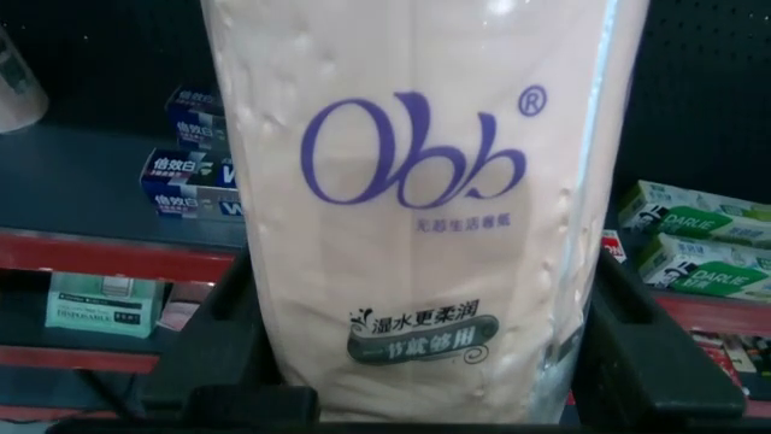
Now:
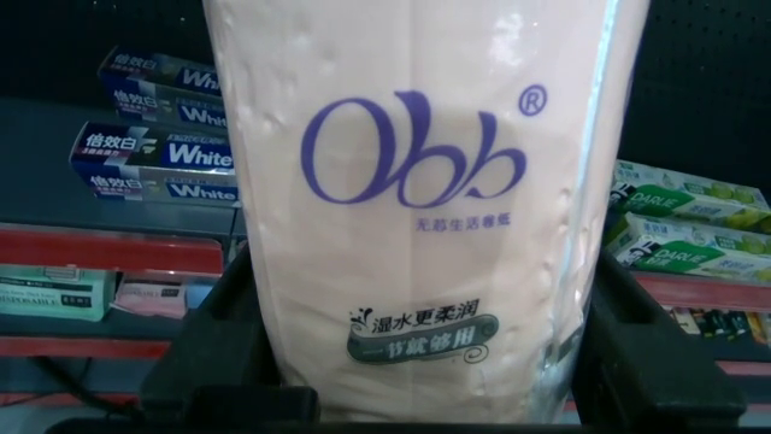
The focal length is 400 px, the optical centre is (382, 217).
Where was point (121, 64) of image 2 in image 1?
[184, 99]
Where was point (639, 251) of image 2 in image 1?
[674, 272]
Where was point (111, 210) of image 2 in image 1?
[168, 226]
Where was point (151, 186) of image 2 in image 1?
[205, 204]
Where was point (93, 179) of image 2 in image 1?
[157, 197]
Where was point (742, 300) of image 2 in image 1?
out of view
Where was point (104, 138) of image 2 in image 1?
[168, 161]
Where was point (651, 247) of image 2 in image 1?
[687, 268]
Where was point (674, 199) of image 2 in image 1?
[710, 221]
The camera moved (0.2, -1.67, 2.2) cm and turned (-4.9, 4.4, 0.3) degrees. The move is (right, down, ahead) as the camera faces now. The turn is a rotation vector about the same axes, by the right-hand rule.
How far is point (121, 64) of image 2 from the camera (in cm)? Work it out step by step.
Match in image 1: (184, 99)
Lens distortion: small
With the camera's turn undone = (184, 99) rotated by (4.9, -4.4, -0.3) degrees = (137, 56)
Parallax in x = 137 - 121 = 16 px
Pixels from centre = 137 - 382 = -245 px
Depth = (focal length * move right - pixels from centre * move ahead) / parallax = (400 * 0.2 - (-245) * 2.2) / 16 = (80 - (-539)) / 16 = 619 / 16 = 38.7 cm
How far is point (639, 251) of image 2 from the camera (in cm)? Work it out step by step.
Match in image 1: (674, 272)
Lens distortion: small
With the camera's turn undone = (674, 272) rotated by (4.9, -4.4, -0.3) degrees = (628, 234)
Parallax in y = 234 - 251 = -17 px
Pixels from centre = 234 - 217 = 17 px
Depth = (focal length * move down - pixels from centre * move ahead) / parallax = (400 * (-1.67) - 17 * 2.2) / (-17) = (-668 - 37.4) / (-17) = -705.4 / (-17) = 41.5 cm
